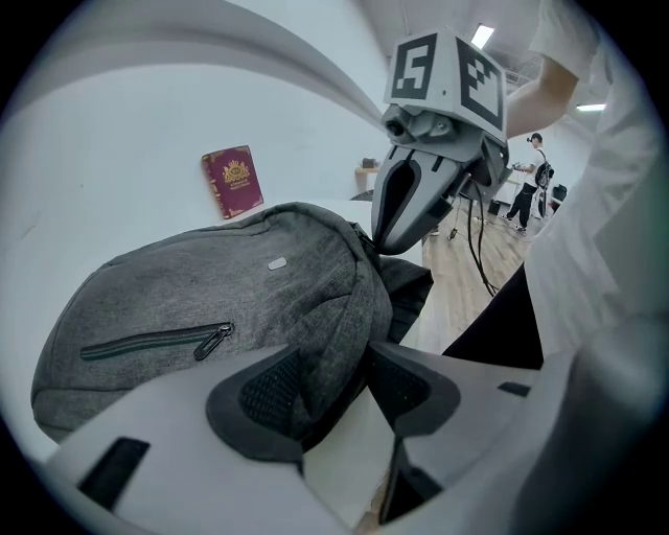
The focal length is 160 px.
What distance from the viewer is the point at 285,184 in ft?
2.424

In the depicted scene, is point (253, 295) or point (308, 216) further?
point (308, 216)

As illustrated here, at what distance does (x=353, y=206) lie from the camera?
0.416m

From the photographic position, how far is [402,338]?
129 millimetres

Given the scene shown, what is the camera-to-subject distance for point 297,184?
2.677 feet

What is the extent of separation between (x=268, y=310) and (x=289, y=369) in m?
0.075

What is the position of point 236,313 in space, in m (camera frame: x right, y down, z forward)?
(-0.091, 0.043, 0.131)

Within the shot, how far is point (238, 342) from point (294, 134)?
0.968m

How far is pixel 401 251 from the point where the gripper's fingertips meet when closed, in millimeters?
97

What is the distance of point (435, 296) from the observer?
117.1cm

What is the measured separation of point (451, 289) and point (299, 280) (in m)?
1.501

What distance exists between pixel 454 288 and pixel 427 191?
1.499m

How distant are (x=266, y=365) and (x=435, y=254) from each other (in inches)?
76.19

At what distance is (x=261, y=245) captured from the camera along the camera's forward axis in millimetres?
221

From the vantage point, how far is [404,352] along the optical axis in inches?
2.84

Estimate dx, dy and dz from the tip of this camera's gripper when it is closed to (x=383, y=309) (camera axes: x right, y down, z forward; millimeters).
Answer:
(28, -22, 2)

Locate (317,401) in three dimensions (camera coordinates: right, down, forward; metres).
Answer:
(-0.010, 0.075, 0.073)

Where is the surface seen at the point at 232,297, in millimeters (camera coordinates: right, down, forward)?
(-105, 30, 145)

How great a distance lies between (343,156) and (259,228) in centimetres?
136.3

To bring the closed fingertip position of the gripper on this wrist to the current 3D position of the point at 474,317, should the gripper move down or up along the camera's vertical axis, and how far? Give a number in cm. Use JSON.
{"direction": "down", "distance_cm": 33.2}

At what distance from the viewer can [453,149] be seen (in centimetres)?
8.0

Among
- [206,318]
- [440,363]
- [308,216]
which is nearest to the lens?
[440,363]

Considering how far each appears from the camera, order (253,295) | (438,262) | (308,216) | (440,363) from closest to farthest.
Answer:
1. (440,363)
2. (253,295)
3. (308,216)
4. (438,262)

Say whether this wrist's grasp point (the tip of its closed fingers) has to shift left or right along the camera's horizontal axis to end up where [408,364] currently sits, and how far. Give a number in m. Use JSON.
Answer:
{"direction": "right", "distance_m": 0.025}

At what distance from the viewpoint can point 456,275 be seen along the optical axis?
1318mm

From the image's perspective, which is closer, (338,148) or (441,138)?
(441,138)
